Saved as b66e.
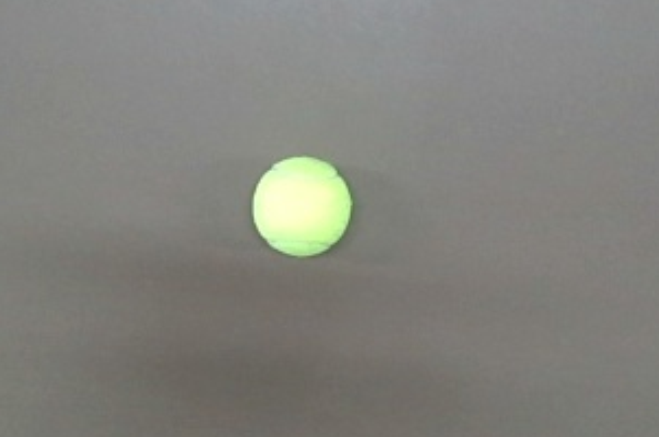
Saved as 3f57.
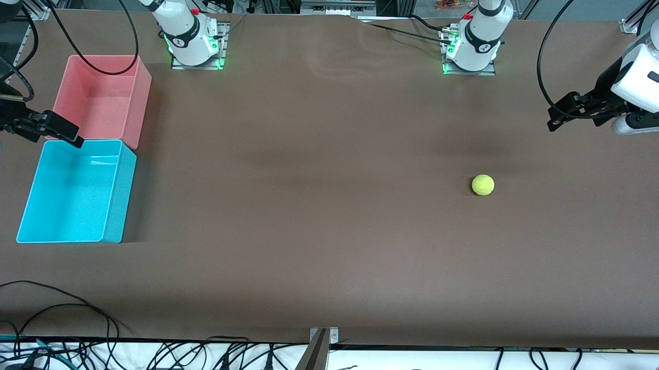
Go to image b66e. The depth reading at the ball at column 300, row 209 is 0.548m.
